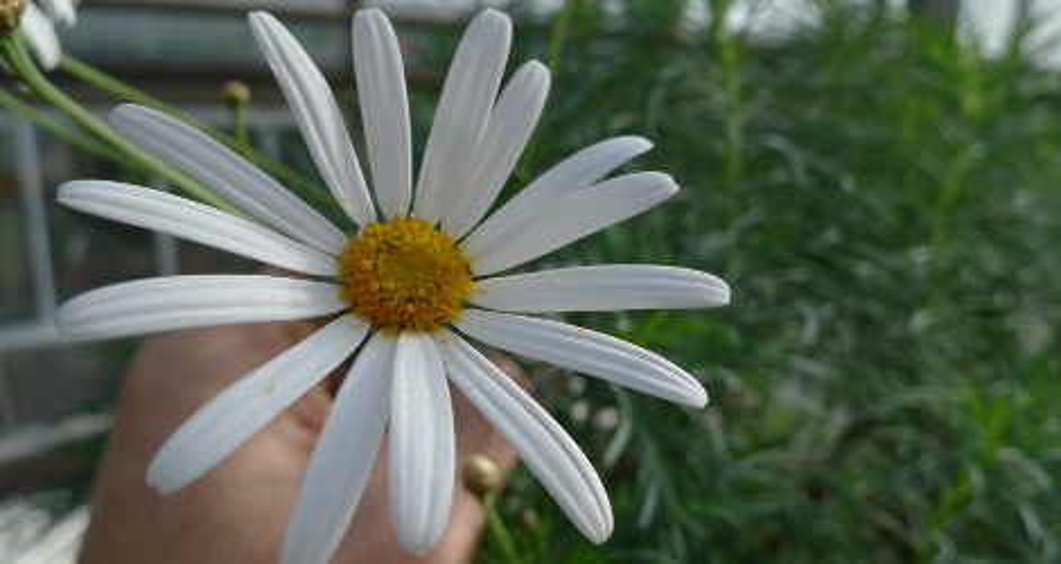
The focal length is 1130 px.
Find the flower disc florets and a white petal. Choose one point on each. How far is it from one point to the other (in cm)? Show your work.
Flower disc florets: at (405, 276), depth ≈ 12.6 cm
White petal: at (193, 303), depth ≈ 10.7 cm
Difference in the image plane ≈ 1.8 cm
Depth difference = 12.6 - 10.7 = 1.9 cm
Total distance = √(difference in the image plane² + depth difference²) = √(1.8² + 1.9²) = 2.6 cm
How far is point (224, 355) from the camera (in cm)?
15.1
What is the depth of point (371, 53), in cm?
12.2
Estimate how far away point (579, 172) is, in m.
0.123
